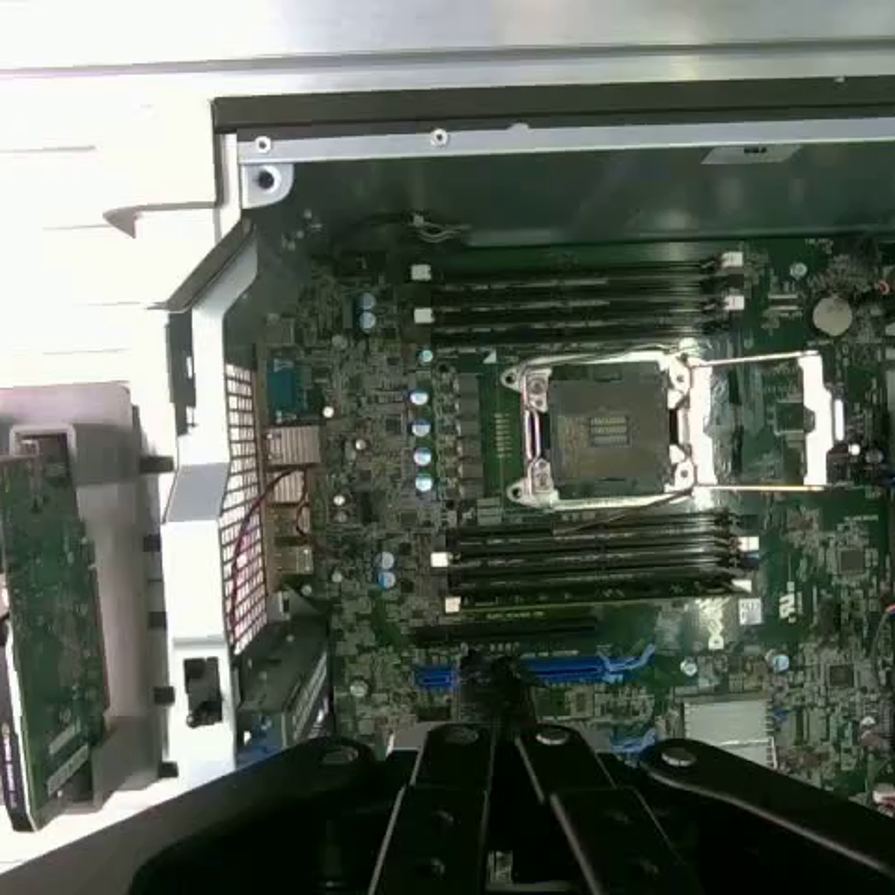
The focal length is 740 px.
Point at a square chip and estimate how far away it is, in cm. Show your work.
Location: (606, 409)
Edges: (606, 365), (611, 495)
Apparent size = √((611 − 606)² + (495 − 365)²) = 130 px
Actual size ≈ 6.4 cm
Distance from the camera = focal length × actual size ÷ apparent size = 740 × 6.4 ÷ 130 = 36.4 cm
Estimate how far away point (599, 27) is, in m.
0.37
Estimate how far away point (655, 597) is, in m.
0.36
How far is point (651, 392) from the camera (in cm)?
35.8
